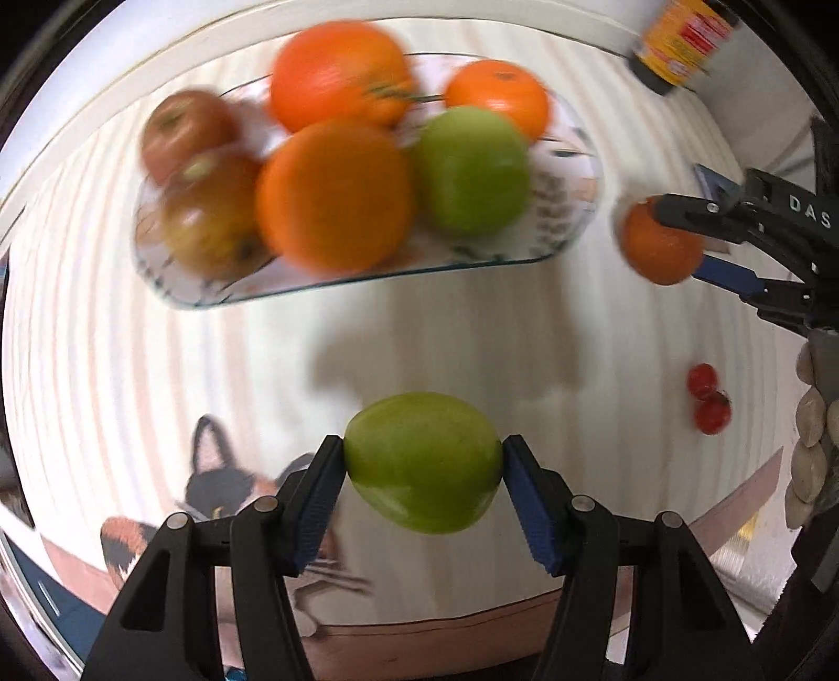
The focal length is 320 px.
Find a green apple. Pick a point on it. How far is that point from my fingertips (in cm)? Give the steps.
Where the fingertips would meet: at (421, 439), depth ≈ 13.1 cm
Green apple: at (420, 454), depth ≈ 9.4 cm
Forward = object depth - fingertip depth = 9.4 - 13.1 = -3.7 cm
Right of the fingertips ≈ 0.0 cm
Down from the fingertips ≈ -0.5 cm
Total distance = √(forward² + right² + down²) = √((-3.7)² + 0.0² + (-0.5)²) = 3.7 cm
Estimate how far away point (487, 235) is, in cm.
14.2
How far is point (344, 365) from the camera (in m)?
0.157
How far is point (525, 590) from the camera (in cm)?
16.1
